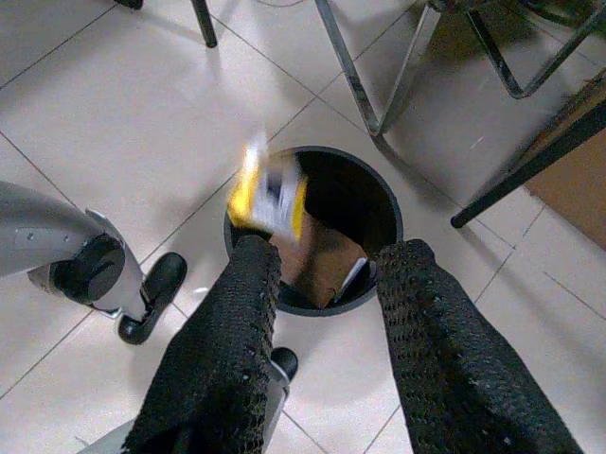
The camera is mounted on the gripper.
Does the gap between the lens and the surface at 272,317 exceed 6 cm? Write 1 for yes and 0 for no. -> 1
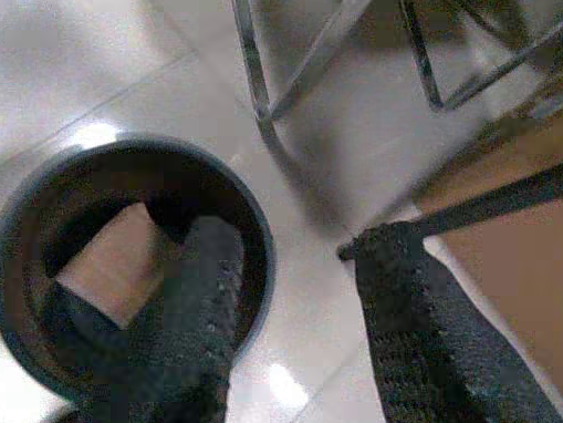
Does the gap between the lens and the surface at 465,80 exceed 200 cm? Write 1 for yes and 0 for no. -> 0
